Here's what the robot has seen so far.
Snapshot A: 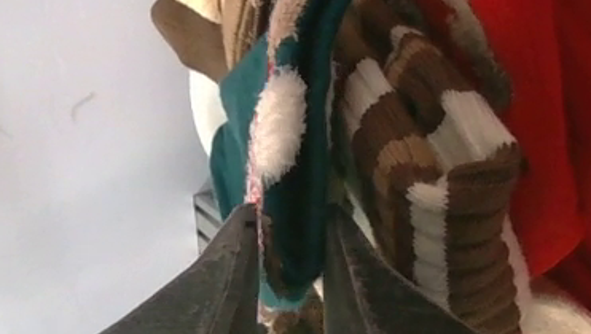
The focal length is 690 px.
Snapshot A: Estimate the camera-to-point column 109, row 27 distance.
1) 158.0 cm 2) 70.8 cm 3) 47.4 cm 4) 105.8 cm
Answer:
2)
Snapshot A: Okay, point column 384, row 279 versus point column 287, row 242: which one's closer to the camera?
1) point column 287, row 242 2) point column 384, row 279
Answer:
2)
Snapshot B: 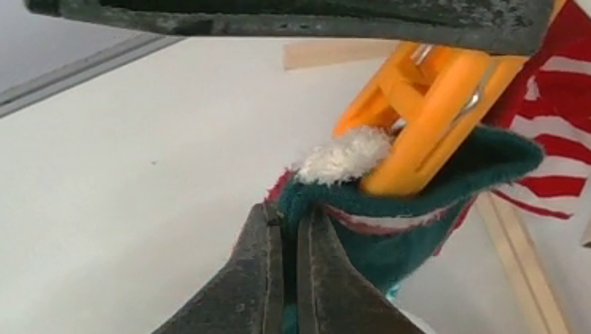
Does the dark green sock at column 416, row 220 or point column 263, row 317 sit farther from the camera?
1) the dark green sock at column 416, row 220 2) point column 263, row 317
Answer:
1)
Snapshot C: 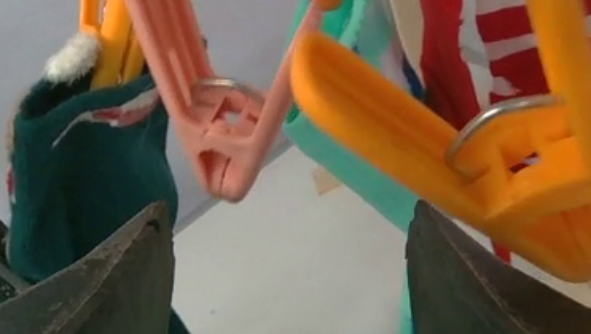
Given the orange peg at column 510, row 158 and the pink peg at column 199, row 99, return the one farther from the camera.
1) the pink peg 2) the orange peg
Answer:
1)
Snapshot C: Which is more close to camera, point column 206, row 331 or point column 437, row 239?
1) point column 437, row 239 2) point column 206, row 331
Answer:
1)
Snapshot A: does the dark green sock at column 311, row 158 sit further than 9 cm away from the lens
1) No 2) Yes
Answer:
2)
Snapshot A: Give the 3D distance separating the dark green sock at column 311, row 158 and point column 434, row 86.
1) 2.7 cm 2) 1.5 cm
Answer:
1)
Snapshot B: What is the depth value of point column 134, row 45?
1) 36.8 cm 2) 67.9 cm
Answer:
2)
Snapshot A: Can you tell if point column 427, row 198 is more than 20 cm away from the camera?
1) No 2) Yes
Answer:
1)
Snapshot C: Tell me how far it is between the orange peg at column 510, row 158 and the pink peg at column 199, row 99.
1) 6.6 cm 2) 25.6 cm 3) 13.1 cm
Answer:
1)
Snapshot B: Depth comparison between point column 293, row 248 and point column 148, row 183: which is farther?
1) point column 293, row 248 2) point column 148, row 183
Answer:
2)
